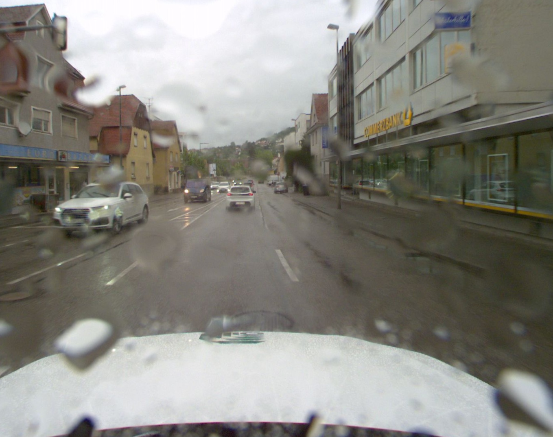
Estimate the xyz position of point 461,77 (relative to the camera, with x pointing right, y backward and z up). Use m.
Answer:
(5.67, -12.83, 4.38)

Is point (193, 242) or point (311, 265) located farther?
point (193, 242)

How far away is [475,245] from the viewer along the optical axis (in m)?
9.77

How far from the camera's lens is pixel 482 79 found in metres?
11.8

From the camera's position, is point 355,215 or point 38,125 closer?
point 355,215

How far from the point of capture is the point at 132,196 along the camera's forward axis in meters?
13.5

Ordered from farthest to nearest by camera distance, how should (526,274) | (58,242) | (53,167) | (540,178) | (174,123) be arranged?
(174,123) > (53,167) > (540,178) > (58,242) > (526,274)

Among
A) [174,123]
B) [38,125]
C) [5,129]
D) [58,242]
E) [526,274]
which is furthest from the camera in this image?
[174,123]

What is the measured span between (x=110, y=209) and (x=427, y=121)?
1191cm

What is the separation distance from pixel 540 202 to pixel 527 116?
381 centimetres

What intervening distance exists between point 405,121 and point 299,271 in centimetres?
1027

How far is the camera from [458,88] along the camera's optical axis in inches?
512

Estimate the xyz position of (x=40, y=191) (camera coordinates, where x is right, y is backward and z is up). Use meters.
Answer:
(-13.95, -21.55, 1.54)

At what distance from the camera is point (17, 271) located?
6.93m

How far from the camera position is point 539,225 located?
10316mm

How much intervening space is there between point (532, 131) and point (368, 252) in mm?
4587

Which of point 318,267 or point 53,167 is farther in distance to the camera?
point 53,167

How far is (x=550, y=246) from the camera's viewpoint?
9258mm

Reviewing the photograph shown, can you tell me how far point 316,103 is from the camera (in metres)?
46.9

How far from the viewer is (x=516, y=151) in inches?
483

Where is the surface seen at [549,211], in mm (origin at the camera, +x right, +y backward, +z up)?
(5711, -9264, 193)

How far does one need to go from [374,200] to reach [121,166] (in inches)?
944

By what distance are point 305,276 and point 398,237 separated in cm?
519
